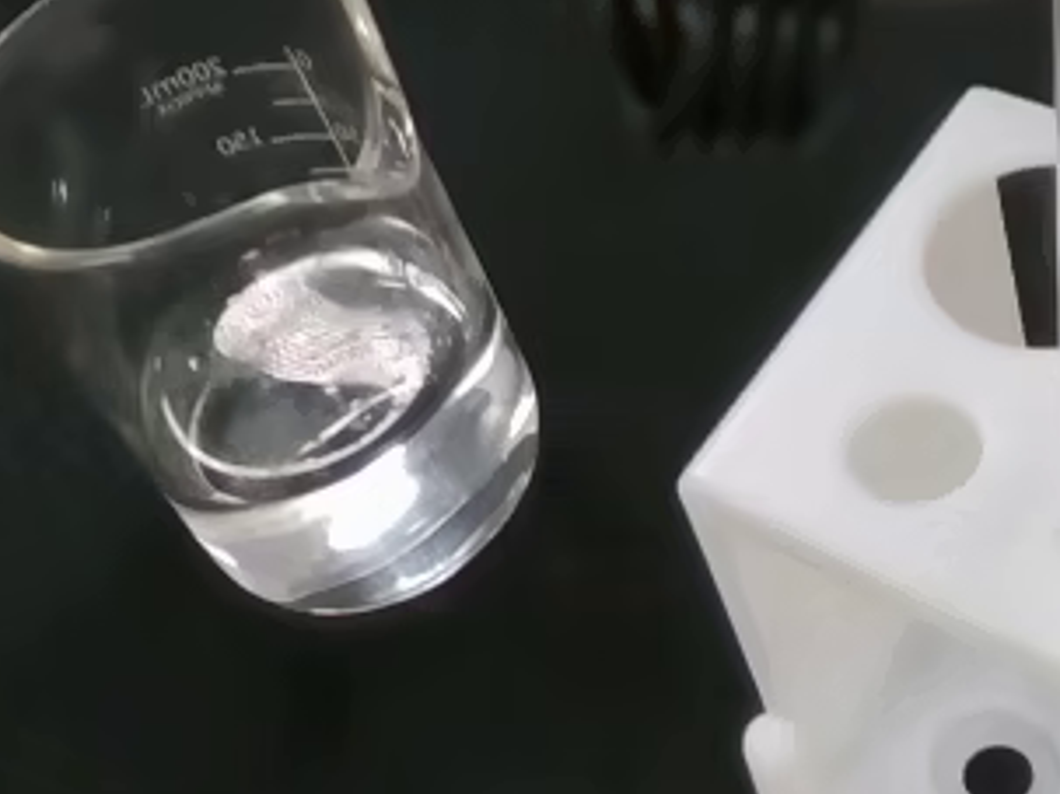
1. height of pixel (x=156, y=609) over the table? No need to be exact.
0 inches
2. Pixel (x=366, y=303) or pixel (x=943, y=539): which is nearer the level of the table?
pixel (x=366, y=303)
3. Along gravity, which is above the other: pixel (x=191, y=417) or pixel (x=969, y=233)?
pixel (x=969, y=233)
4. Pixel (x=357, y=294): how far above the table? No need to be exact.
2 inches
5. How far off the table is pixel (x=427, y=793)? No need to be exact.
0 inches
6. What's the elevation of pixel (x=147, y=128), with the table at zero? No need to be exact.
3 inches
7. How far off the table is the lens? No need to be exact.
12 inches
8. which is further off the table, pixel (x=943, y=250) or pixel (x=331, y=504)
pixel (x=943, y=250)
